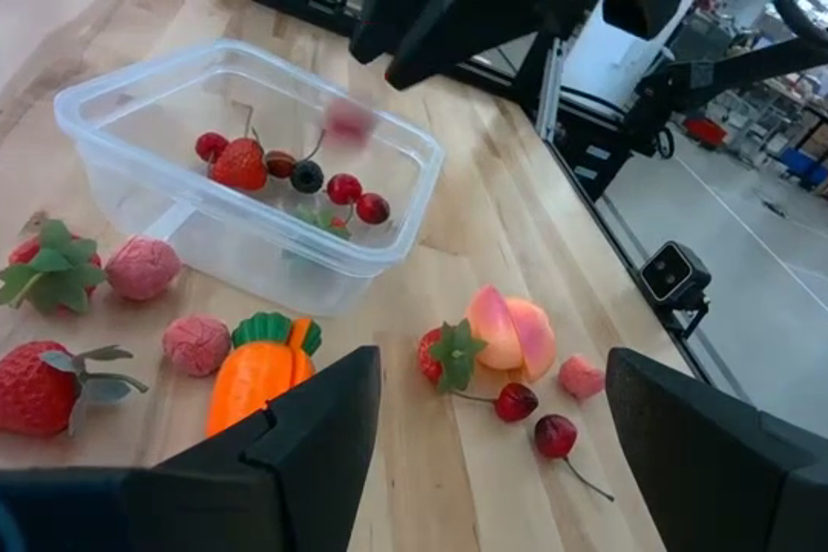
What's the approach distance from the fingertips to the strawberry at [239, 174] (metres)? 0.219 m.
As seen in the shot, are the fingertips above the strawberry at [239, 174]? Nope.
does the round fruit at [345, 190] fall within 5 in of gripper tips Nope.
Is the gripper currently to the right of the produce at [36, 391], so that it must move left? Yep.
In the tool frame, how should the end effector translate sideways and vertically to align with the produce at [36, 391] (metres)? Left: 0.150 m / down: 0.037 m.
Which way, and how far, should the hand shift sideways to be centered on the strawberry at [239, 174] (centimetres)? Left: 14.4 cm.
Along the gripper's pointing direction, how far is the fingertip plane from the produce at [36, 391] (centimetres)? 4.6 cm.
